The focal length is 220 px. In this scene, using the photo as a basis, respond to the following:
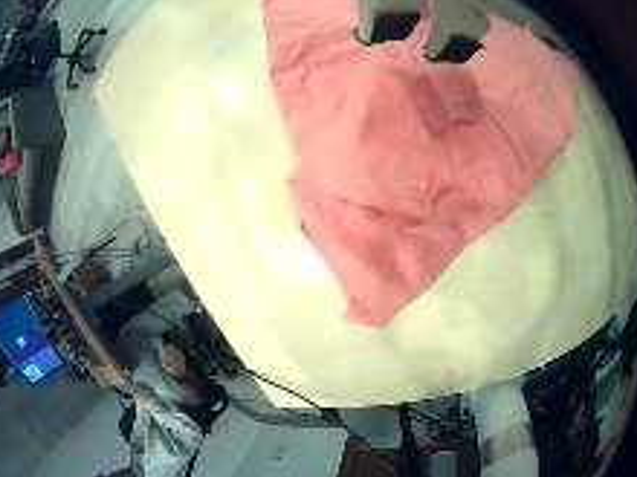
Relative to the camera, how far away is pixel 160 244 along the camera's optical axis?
128.5cm

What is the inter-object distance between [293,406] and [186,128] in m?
0.510

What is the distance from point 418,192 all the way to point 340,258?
0.247 feet

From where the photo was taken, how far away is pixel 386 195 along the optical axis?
154 mm

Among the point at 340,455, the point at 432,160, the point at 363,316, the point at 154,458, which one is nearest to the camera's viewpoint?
the point at 432,160

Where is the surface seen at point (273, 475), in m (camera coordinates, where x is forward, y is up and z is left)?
(0.967, -1.731, 0.212)

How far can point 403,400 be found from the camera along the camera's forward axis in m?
0.284

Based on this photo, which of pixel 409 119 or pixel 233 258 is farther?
pixel 233 258

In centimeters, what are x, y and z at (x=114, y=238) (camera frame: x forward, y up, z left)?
(101.8, 7.2, 129.5)

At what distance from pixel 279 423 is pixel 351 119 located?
2186 mm

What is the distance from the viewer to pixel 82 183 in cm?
135.1

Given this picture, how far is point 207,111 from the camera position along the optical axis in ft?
0.751

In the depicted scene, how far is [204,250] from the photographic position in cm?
28.7

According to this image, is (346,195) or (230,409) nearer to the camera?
(346,195)

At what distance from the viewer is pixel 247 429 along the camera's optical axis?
141.6cm

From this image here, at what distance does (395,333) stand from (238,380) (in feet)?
5.840

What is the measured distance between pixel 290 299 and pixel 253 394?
1.809 m

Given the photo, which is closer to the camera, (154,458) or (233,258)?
(233,258)

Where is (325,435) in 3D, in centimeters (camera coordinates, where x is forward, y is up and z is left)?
(126.4, -149.5, -15.0)

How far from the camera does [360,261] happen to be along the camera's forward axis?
170 millimetres

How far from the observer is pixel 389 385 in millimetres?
283

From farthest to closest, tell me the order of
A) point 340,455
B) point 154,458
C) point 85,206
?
point 85,206, point 340,455, point 154,458

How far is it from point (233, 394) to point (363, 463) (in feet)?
4.303
